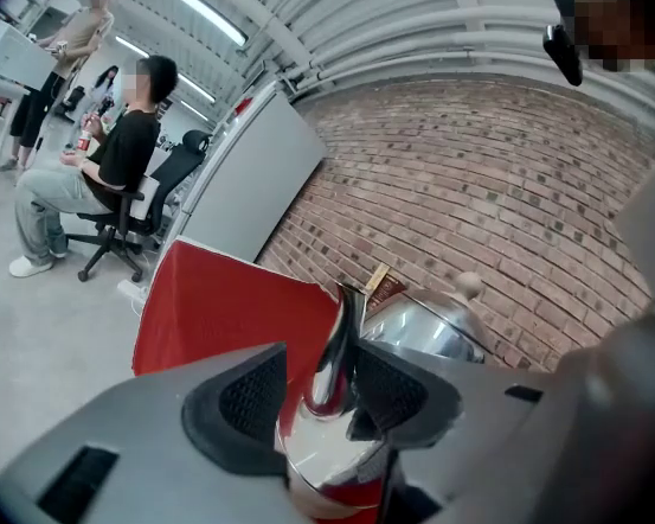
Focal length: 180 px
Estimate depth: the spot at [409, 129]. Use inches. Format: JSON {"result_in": 32.6}
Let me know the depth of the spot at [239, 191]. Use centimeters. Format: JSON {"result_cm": 86.1}
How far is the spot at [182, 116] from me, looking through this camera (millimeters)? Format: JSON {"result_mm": 2643}
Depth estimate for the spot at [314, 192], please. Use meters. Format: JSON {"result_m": 1.094}
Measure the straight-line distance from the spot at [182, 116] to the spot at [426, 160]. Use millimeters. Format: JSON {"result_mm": 5075}
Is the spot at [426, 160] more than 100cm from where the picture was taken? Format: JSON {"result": false}
